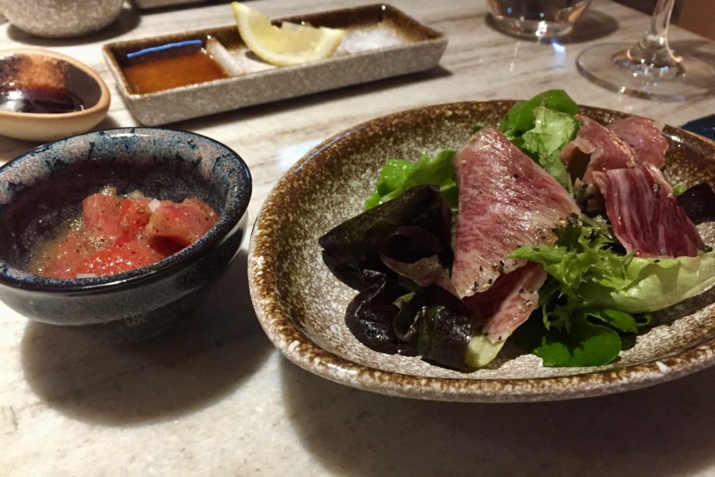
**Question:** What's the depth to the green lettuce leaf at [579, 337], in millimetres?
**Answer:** 307 mm

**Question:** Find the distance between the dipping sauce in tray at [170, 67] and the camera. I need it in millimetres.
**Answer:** 537 mm

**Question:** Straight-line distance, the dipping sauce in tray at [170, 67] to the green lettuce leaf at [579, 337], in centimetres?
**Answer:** 33.7 cm

